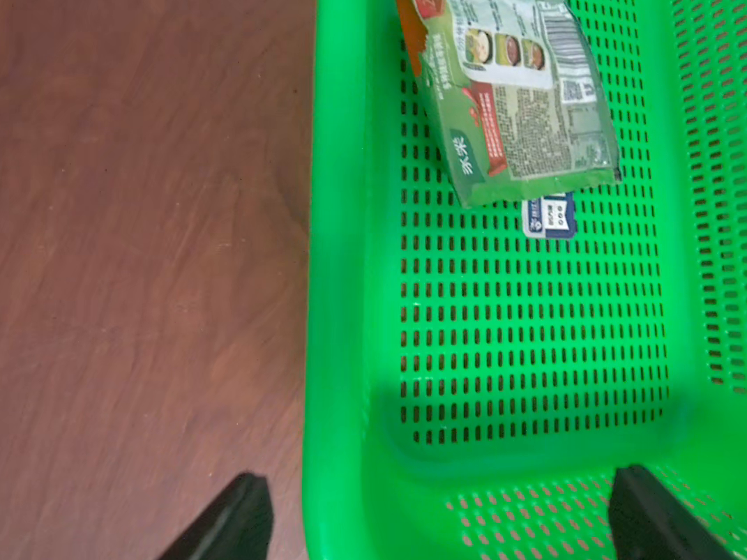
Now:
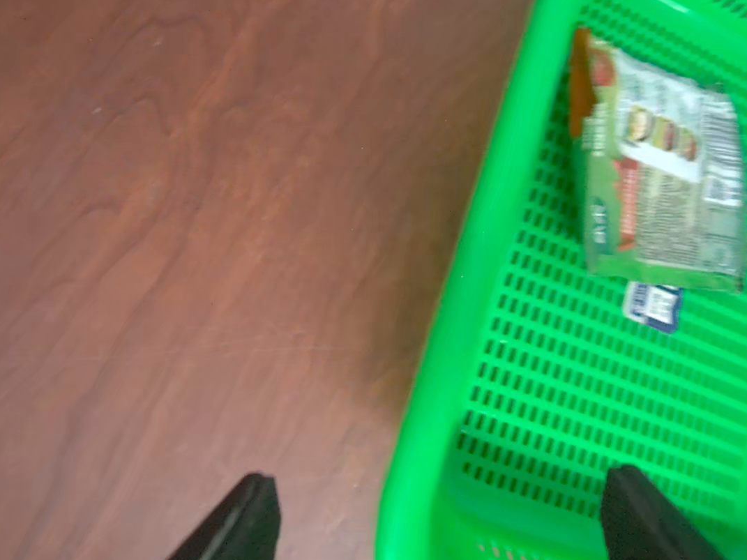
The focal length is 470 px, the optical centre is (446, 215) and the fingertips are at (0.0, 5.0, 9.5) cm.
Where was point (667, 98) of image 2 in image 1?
[502, 14]
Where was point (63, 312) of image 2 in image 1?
out of view
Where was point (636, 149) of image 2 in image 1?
[484, 72]
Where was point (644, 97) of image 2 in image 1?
[478, 19]
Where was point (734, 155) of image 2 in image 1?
[580, 53]
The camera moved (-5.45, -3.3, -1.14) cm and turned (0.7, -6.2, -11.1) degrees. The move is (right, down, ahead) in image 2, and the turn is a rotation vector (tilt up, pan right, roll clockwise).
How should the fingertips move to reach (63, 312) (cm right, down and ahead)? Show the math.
In image 1: out of view, so can't triangulate
Depth by eye ≈ 20.7 cm
Right of the camera ≈ -16.9 cm
Down from the camera ≈ 4.0 cm
From the fingertips = (right, down, depth) - fingertips = (-16.9, 4.0, 20.7) - (0.0, 5.0, 9.5) = (-16.9, -1.0, 11.2) cm
Is that point where the fingertips would close? no
